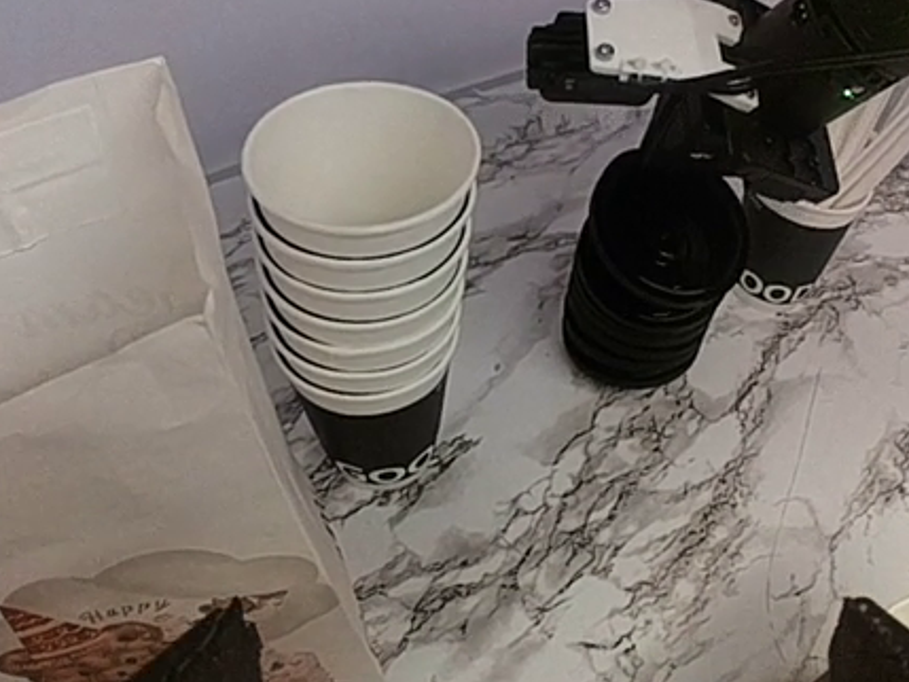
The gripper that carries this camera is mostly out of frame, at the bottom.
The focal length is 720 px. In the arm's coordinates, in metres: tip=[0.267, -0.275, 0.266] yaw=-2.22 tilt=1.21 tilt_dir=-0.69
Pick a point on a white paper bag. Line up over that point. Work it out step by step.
White paper bag: pixel (87, 479)
Where the gripper would land: below the picture
Gap right in the picture ~ -0.088 m
Gap up in the picture ~ 0.028 m
Picture right, in the arm's axes = (cos(yaw), sin(yaw)) = (cos(-2.22), sin(-2.22)) = (-0.605, -0.797)
Picture up, in the arm's axes = (-sin(yaw), cos(yaw)) = (0.797, -0.605)
Move = gap right * picture right + gap up * picture up = -0.088 * (-0.605, -0.797) + 0.028 * (0.797, -0.605) = (0.076, 0.053) m
Goal = tip + move = (0.267, -0.275) + (0.076, 0.053) = (0.343, -0.222) m
Length of the move = sqrt(0.076**2 + 0.053**2) = 0.093 m
Lined up to begin with (within 0.02 m)? 0.093 >= 0.02, so no
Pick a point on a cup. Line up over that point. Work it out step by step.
Cup: pixel (793, 236)
Where the gripper would land: below the picture
Gap right in the picture ~ 0.183 m
Gap up in the picture ~ 0.305 m
Picture right, in the arm's axes = (cos(yaw), sin(yaw)) = (cos(-2.22), sin(-2.22)) = (-0.605, -0.797)
Picture up, in the arm's axes = (-sin(yaw), cos(yaw)) = (0.797, -0.605)
Move = gap right * picture right + gap up * picture up = 0.183 * (-0.605, -0.797) + 0.305 * (0.797, -0.605) = (0.132, -0.330) m
Goal = tip + move = (0.267, -0.275) + (0.132, -0.330) = (0.399, -0.605) m
Length of the move = sqrt(0.132**2 + (-0.330)**2) = 0.355 m
Lined up to begin with (within 0.02 m)? 0.355 >= 0.02, so no
